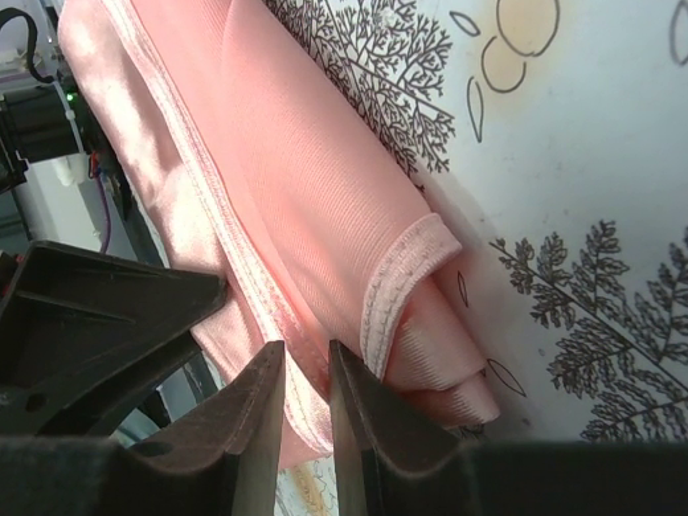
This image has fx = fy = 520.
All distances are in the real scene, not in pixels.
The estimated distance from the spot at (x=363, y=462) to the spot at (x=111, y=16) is 19.4 centimetres.
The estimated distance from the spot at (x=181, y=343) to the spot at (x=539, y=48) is 18.6 centimetres.
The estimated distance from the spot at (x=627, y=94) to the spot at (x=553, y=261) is 2.6 centimetres.
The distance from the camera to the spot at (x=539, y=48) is 7.2 centimetres.
